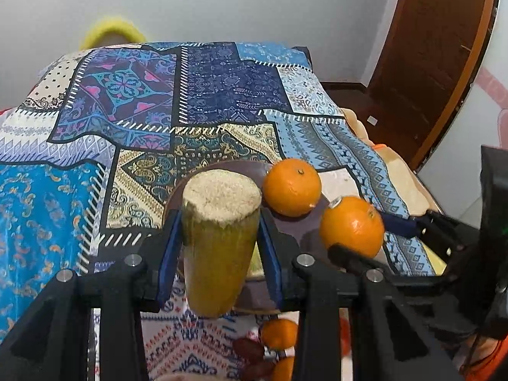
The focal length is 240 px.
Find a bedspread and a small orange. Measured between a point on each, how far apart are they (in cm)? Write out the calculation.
Bedspread: at (88, 161), depth: about 24.7 cm
Small orange: at (291, 185), depth: about 23.4 cm
Gap across the image: about 22.9 cm
Depth gap = 24.7 - 23.4 = 1.3 cm
Straight-line distance = sqrt(gap across the image^2 + depth gap^2) = sqrt(22.9^2 + 1.3^2) = 22.9 cm
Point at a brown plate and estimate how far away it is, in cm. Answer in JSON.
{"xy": [254, 300], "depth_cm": 17.0}
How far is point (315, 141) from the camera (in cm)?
37.7
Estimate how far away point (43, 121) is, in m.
0.293
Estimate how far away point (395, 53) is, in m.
1.459
